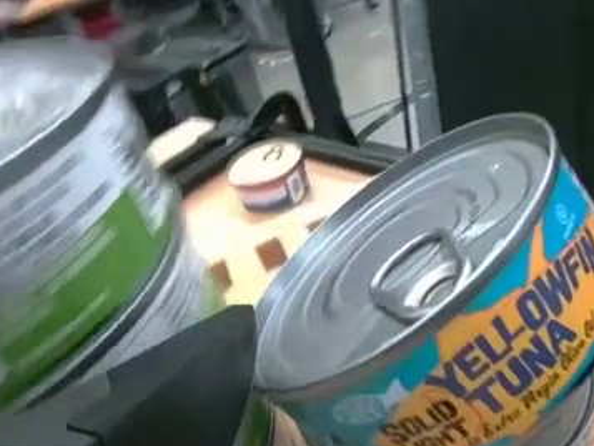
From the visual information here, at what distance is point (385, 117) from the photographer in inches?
97.01

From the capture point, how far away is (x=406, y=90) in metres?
1.528

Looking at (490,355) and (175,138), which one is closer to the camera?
(490,355)

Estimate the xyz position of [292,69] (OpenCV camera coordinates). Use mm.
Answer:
(-14, -849, 3035)

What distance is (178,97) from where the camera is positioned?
2156mm

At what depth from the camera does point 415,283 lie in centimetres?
11.5

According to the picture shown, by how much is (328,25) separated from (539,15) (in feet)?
8.935

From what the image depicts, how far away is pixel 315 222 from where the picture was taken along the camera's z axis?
1.850 ft

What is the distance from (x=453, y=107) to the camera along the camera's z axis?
1.467 meters

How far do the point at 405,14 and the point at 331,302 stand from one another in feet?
4.578

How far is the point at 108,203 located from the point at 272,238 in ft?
1.550

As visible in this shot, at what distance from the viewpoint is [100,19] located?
3258 mm

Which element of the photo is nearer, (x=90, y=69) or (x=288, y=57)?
(x=90, y=69)

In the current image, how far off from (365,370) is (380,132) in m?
2.363

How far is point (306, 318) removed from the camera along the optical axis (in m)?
0.135

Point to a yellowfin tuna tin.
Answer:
[428, 308]

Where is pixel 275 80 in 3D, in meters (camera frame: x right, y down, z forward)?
(-0.100, -0.750, 2.915)

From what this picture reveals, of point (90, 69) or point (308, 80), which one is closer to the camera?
point (90, 69)
